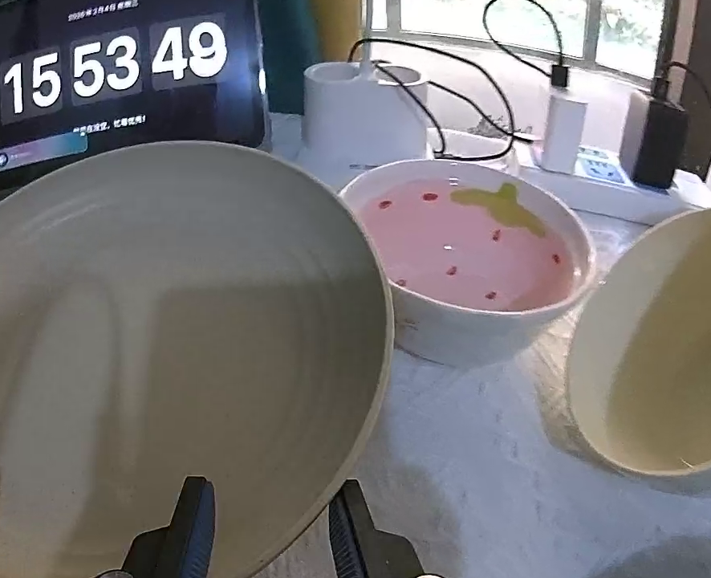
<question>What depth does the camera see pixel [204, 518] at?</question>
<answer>0.094 meters.</answer>
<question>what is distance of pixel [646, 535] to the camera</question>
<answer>0.161 meters.</answer>
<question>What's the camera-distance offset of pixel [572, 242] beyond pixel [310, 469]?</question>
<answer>0.099 meters.</answer>
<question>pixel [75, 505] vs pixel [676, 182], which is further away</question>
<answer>Pixel [676, 182].</answer>
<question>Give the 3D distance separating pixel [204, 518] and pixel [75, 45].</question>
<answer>0.384 meters.</answer>
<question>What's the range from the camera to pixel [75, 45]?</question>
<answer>0.317 meters.</answer>
